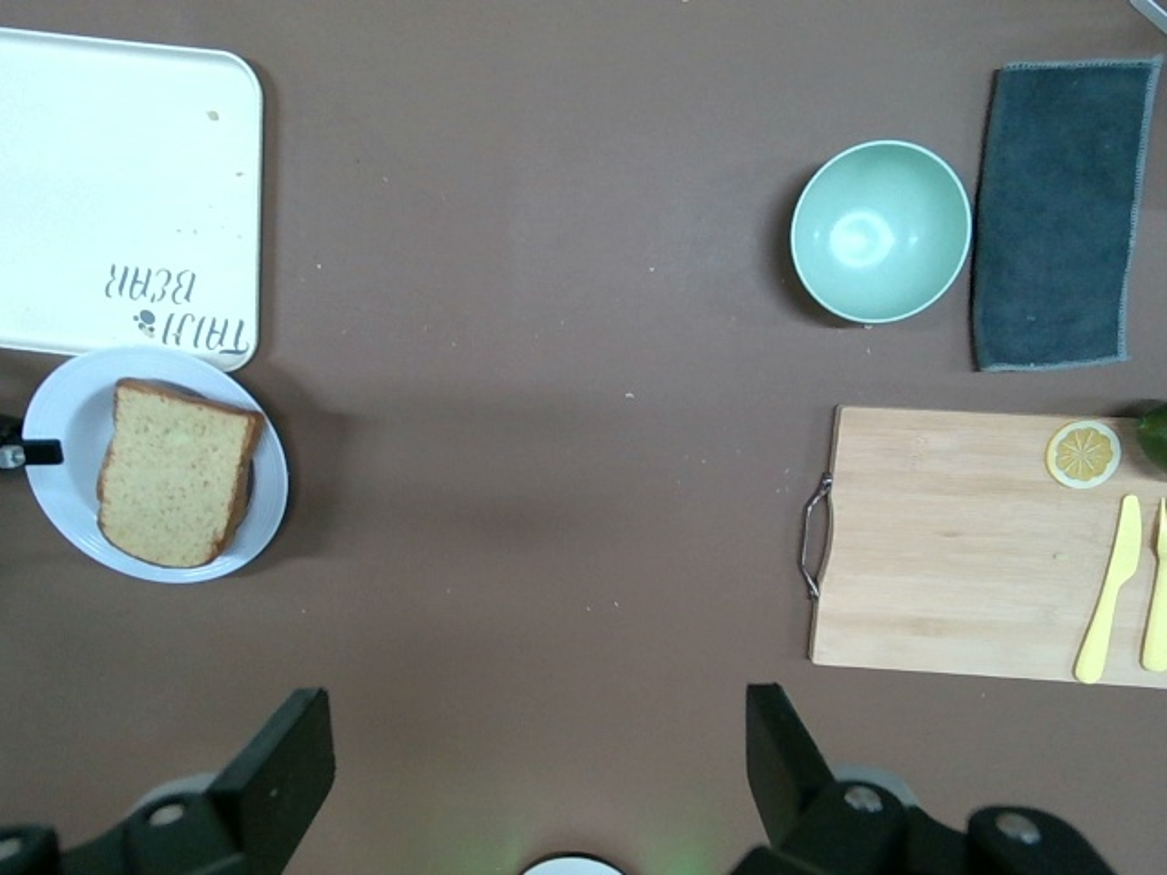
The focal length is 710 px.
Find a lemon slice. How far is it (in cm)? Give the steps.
Position in the image: (1084, 454)
Edges: (1047, 454), (1120, 454)
Apparent size = 1120 - 1047 = 73 px
True size ≈ 5.8 cm
Depth = focal length × true size / apparent size = 710 × 5.8 / 73 = 56.4 cm
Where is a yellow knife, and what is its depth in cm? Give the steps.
Position in the image: (1127, 538)
Edges: (1086, 683), (1138, 503)
Apparent size = √((1138 - 1086)² + (683 - 503)²) = 187 px
True size ≈ 16.6 cm
Depth = focal length × true size / apparent size = 710 × 16.6 / 187 = 63.0 cm
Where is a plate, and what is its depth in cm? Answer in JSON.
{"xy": [70, 409], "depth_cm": 63.2}
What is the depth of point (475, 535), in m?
0.65
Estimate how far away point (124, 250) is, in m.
0.62
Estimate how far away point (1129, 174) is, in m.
0.55
